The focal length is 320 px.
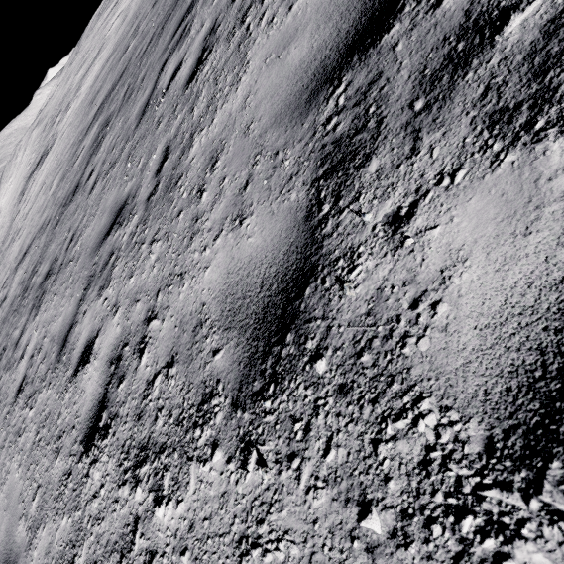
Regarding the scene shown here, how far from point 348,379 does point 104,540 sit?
6.87 feet

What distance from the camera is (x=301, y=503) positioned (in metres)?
1.12

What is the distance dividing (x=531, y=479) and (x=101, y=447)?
279cm

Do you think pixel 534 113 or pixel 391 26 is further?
pixel 391 26

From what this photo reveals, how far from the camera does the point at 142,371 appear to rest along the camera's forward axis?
2376mm

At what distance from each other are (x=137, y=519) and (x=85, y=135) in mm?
12417

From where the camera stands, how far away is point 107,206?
5226 millimetres

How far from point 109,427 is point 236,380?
5.19 ft

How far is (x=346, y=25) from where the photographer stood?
1893mm

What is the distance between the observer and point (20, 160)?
26906 mm

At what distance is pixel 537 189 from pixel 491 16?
0.80 metres

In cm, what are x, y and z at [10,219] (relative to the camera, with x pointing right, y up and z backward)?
(-1942, 445, -2356)

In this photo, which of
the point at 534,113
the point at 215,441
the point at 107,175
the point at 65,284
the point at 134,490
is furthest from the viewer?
the point at 107,175

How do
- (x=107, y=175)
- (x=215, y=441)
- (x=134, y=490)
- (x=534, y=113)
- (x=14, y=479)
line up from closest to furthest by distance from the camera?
(x=534, y=113), (x=215, y=441), (x=134, y=490), (x=14, y=479), (x=107, y=175)

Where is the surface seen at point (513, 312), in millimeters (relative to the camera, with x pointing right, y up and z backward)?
(629, -84, -835)

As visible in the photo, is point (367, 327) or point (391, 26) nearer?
point (367, 327)

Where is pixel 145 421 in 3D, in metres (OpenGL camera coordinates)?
(-0.90, -0.93, -2.12)

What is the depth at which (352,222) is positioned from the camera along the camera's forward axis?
1.35 metres

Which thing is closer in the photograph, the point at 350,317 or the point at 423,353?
the point at 423,353

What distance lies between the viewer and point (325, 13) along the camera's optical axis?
2125 millimetres

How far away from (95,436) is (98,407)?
9.3 inches

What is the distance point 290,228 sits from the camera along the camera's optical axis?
5.37 ft

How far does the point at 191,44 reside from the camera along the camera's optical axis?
469 cm
